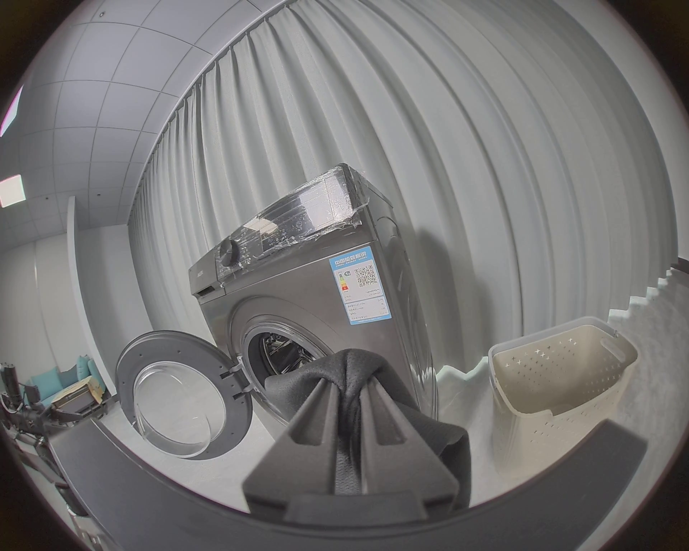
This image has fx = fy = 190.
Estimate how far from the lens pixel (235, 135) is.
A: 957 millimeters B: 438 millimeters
A: 957 millimeters

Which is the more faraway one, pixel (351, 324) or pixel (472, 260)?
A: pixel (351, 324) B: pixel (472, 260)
B: pixel (472, 260)

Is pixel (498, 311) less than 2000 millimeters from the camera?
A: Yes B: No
A: Yes

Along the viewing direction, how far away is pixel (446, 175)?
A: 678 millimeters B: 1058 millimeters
A: 678 millimeters

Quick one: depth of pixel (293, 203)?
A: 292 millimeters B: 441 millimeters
A: 292 millimeters

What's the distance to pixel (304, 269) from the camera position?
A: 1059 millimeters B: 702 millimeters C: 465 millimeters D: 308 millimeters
D: 308 millimeters

